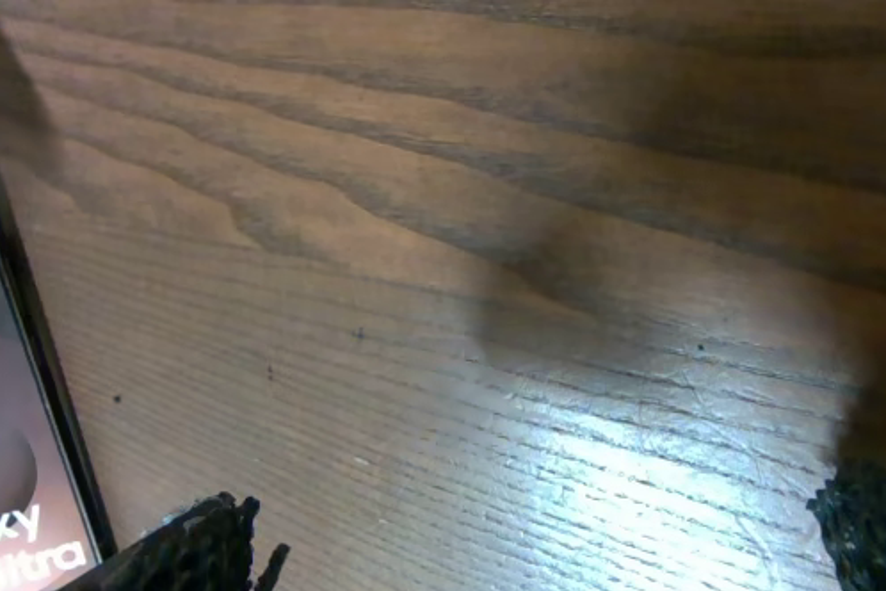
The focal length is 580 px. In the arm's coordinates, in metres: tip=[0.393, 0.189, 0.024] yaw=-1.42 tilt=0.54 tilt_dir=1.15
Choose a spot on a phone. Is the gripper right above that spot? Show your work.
Phone: pixel (32, 536)
Spot straight below the gripper: (587, 458)
Error right in the image ≈ -0.219 m
Error up in the image ≈ -0.068 m
Image right, in the arm's axes = (cos(yaw), sin(yaw)) = (cos(-1.42), sin(-1.42)) = (0.150, -0.989)
Image up, in the arm's axes = (-sin(yaw), cos(yaw)) = (0.989, 0.150)
Move = error right × image right + error up × image up = -0.219 × (0.150, -0.989) + (-0.068) × (0.989, 0.150) = (-0.100, 0.206) m
Target = tip + move = (0.393, 0.189) + (-0.100, 0.206) = (0.293, 0.395) m
Length of the move = √((-0.100)² + 0.206²) = 0.229 m
Lined up (within 0.02 m)? 0.229 ≥ 0.02, so no
